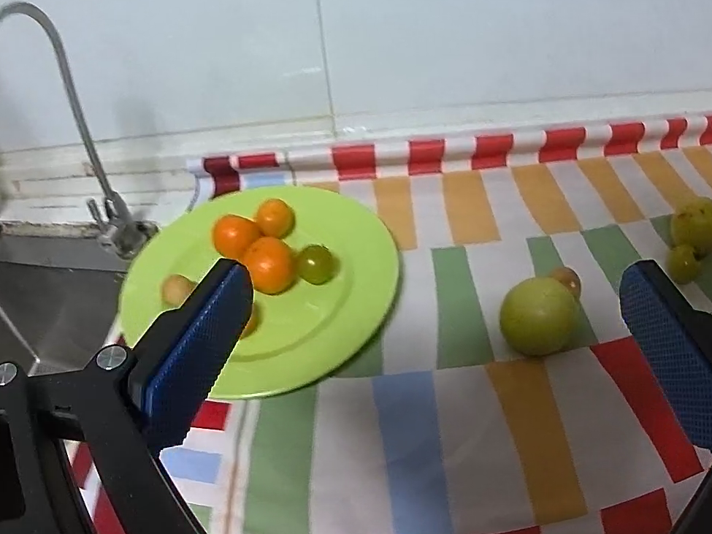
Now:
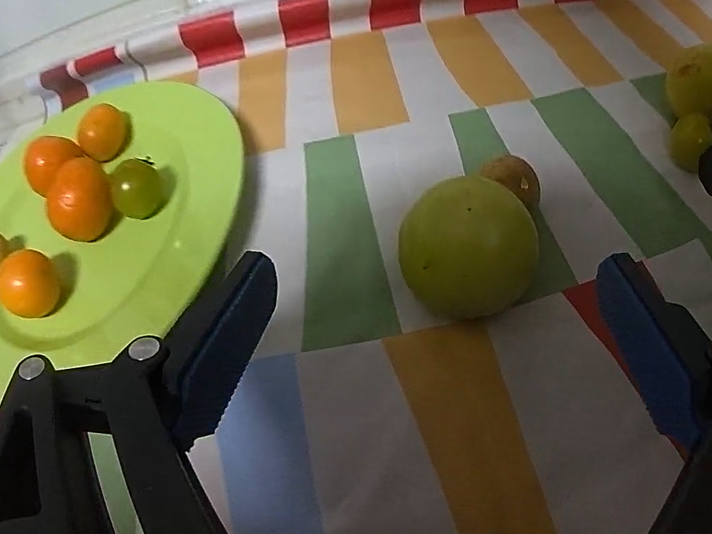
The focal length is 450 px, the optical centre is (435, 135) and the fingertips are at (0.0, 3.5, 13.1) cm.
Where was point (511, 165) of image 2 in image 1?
[566, 273]
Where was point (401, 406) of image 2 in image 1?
[494, 401]
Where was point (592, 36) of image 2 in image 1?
[627, 184]
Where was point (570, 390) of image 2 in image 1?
[589, 398]
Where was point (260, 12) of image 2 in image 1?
[394, 148]
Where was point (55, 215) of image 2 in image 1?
[253, 274]
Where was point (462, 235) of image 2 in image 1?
[535, 308]
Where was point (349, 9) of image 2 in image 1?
[458, 153]
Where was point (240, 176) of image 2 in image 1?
[397, 265]
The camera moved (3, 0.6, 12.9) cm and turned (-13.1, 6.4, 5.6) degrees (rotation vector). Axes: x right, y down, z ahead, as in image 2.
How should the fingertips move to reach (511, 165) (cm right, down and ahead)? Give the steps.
Match in image 1: (566, 273)
Lens distortion: too large to triangulate
Estimated depth ~ 18.0 cm
Right of the camera = (x - centre x) * depth / focal length = (511 - 435) * 18.0 / 450 = 3.0 cm
Down from the camera = (y - centre y) * depth / focal length = (165 - 135) * 18.0 / 450 = 1.2 cm
From the fingertips = (right, down, depth) - fingertips = (3.0, 1.2, 18.0) - (0.0, 3.5, 13.1) = (3.0, -2.3, 4.9) cm
Between the fingers? no
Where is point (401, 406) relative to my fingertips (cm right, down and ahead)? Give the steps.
Match in image 1: (494, 401)
Lens distortion: too large to triangulate
Estimated depth ~ 12.9 cm
Right of the camera ~ -1.1 cm
Down from the camera ~ 8.9 cm
From the fingertips = (right, down, depth) - fingertips = (-1.1, 8.9, 12.9) - (0.0, 3.5, 13.1) = (-1.1, 5.4, -0.2) cm
Between the fingers? no
